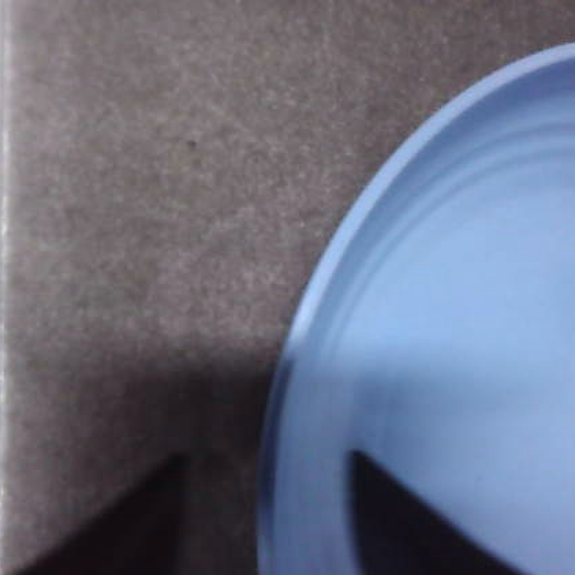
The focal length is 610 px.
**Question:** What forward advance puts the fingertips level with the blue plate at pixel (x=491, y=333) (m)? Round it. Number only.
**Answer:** 0.03

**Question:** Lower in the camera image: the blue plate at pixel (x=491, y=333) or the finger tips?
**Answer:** the finger tips

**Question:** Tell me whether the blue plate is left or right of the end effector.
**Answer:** right

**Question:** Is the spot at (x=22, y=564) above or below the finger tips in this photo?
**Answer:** below

